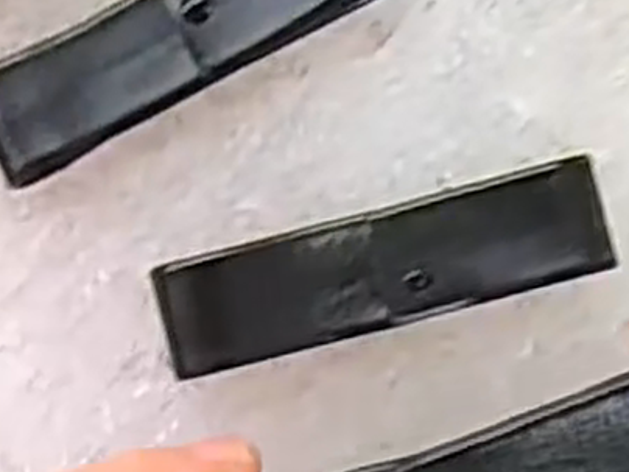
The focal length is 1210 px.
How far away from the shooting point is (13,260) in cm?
17.5

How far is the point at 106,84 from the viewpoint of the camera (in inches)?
6.75

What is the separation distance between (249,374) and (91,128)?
1.65 inches

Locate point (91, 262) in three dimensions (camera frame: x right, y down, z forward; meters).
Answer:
(-0.033, 0.004, 0.175)

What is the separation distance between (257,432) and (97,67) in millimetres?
57

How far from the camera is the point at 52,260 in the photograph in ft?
0.57

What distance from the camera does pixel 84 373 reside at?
0.17 m

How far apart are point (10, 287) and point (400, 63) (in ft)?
0.22

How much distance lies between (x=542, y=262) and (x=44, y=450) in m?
0.08

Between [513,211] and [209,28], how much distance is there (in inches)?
1.96

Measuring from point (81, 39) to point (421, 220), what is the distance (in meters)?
0.05

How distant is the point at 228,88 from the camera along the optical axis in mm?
178

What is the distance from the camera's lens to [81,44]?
6.78 inches

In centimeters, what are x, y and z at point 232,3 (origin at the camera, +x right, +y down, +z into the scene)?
(-1.2, -3.3, 17.4)

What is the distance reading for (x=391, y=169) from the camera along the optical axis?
0.583 feet

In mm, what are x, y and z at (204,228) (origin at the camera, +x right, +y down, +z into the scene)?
(-16, -1, 176)

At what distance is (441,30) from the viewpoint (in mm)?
180

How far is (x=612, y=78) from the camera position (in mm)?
180
